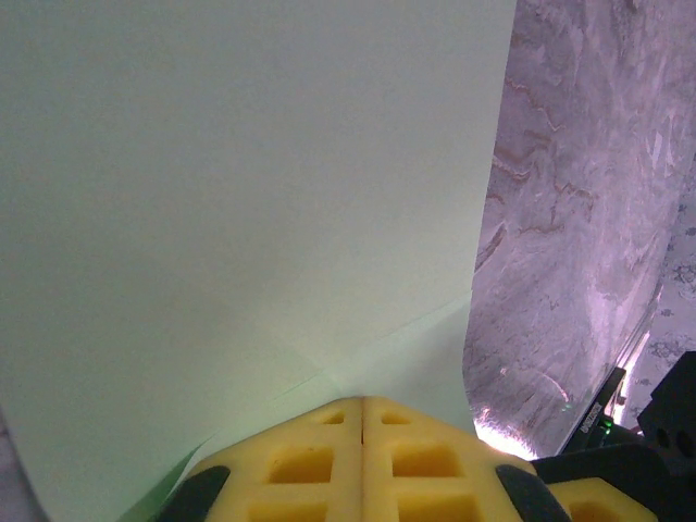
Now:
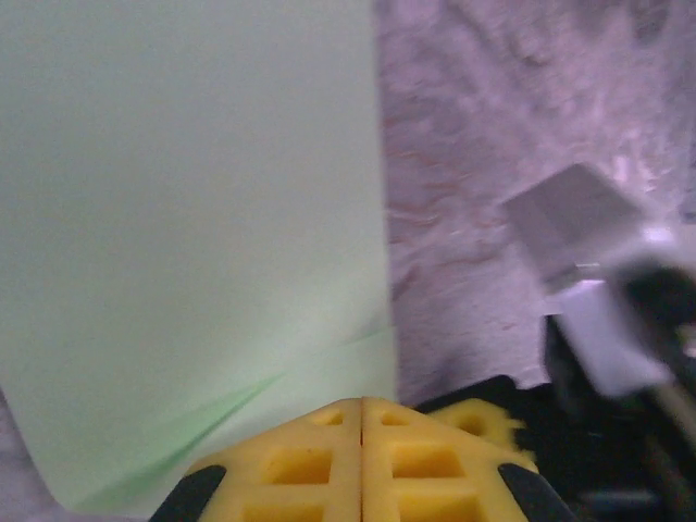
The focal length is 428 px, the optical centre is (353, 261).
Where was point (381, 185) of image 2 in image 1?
[492, 121]
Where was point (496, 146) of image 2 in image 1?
[585, 98]
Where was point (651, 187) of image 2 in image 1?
[669, 173]
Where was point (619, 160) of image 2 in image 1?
[658, 138]
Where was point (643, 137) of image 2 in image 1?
[676, 119]
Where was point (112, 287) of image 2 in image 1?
[191, 212]
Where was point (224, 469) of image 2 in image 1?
on the gripper
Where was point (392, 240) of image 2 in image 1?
[489, 194]
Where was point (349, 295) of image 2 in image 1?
[443, 256]
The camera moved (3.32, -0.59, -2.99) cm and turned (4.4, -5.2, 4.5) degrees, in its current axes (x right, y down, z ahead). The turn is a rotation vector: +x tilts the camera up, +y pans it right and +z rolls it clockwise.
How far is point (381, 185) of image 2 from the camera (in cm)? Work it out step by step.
Match in image 1: (492, 121)
Lens distortion: small
Without the rotation = (492, 121) rotated by (-4.4, 5.2, -4.5) degrees = (522, 141)
Shift in x = 522 - 381 = 141 px
Pixels from centre = 522 - 353 = 169 px
Depth = (focal length * move right - pixels from centre * move ahead) / shift = (428 * 3.32 - 169 * (-2.99)) / 141 = (1420.96 - (-505.31)) / 141 = 1926.27 / 141 = 13.7 cm
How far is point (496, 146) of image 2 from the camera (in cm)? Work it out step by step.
Match in image 1: (585, 98)
Lens distortion: small
Without the rotation = (585, 98) rotated by (-4.4, 5.2, -4.5) degrees = (617, 108)
Shift in x = 617 - 496 = 121 px
Pixels from centre = 617 - 353 = 264 px
Depth = (focal length * move right - pixels from centre * move ahead) / shift = (428 * 3.32 - 264 * (-2.99)) / 121 = (1420.96 - (-789.36)) / 121 = 2210.32 / 121 = 18.3 cm
